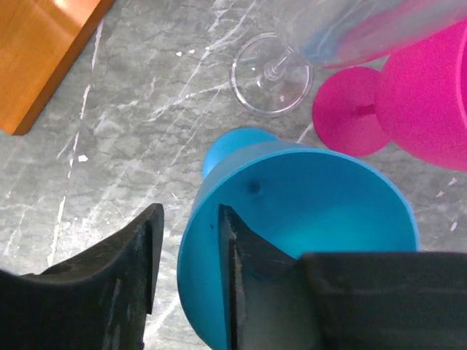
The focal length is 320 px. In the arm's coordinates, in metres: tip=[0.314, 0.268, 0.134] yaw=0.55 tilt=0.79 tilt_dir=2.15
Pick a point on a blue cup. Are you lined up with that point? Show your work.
Blue cup: pixel (309, 197)
Where the gripper would land if lowered vertically: (201, 184)
Gap right in the picture ≈ 0.055 m
Gap up in the picture ≈ 0.009 m, ignoring height (the point only appears below the landing spot because of the viewpoint)
Picture right, in the arm's axes = (cos(yaw), sin(yaw)) = (cos(0.55), sin(0.55)) = (0.853, 0.523)
Picture up, in the arm's axes = (-sin(yaw), cos(yaw)) = (-0.523, 0.853)
Move = gap right × picture right + gap up × picture up = 0.055 × (0.853, 0.523) + 0.009 × (-0.523, 0.853) = (0.042, 0.036) m
Target = tip + move = (0.314, 0.268) + (0.042, 0.036) = (0.356, 0.304) m
Distance to move = √(0.042² + 0.036²) = 0.055 m
Lined up (within 0.02 m)? 0.055 ≥ 0.02, so no
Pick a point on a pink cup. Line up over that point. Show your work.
Pink cup: pixel (436, 111)
Where the gripper would land if lowered vertically: (201, 184)
Gap right in the picture ≈ 0.092 m
Gap up in the picture ≈ 0.045 m
Picture right, in the arm's axes = (cos(yaw), sin(yaw)) = (cos(0.55), sin(0.55)) = (0.853, 0.523)
Picture up, in the arm's axes = (-sin(yaw), cos(yaw)) = (-0.523, 0.853)
Move = gap right × picture right + gap up × picture up = 0.092 × (0.853, 0.523) + 0.045 × (-0.523, 0.853) = (0.055, 0.087) m
Target = tip + move = (0.314, 0.268) + (0.055, 0.087) = (0.369, 0.355) m
Distance to move = √(0.055² + 0.087²) = 0.103 m
Lined up already (within 0.02 m)? 0.103 ≥ 0.02, so no
